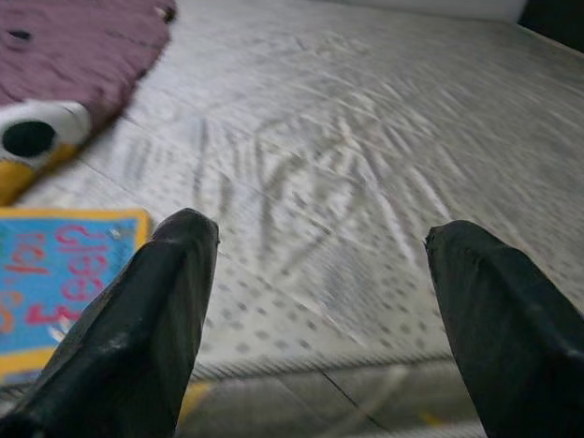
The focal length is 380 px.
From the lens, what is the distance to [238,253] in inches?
13.73

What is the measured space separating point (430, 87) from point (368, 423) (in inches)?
27.07

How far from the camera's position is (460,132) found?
2.042 feet

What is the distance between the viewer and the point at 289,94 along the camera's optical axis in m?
0.651

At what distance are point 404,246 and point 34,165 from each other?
0.375m

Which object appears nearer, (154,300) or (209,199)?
(154,300)

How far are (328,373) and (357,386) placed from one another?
2.3cm

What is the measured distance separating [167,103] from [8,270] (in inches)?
13.78

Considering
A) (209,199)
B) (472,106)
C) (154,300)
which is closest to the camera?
(154,300)

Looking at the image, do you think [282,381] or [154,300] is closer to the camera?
[154,300]

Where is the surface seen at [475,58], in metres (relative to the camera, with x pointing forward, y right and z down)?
(1.012, 0.496, -0.433)

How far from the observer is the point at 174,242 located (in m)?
0.076

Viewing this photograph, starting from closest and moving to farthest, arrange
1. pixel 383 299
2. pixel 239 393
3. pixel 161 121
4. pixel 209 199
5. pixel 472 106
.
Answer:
1. pixel 239 393
2. pixel 383 299
3. pixel 209 199
4. pixel 161 121
5. pixel 472 106

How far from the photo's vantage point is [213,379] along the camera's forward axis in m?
0.258

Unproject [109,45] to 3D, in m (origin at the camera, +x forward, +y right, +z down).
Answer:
(0.653, -0.316, -0.302)

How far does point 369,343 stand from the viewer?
29.3 cm

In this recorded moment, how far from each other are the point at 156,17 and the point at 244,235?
0.663m

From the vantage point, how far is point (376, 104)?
2.180 ft

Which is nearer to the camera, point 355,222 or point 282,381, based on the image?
point 282,381

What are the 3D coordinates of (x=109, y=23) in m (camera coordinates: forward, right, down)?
(0.733, -0.357, -0.381)

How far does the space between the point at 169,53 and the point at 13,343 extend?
63.1cm

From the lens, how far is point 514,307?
65mm

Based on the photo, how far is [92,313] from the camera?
0.200 feet
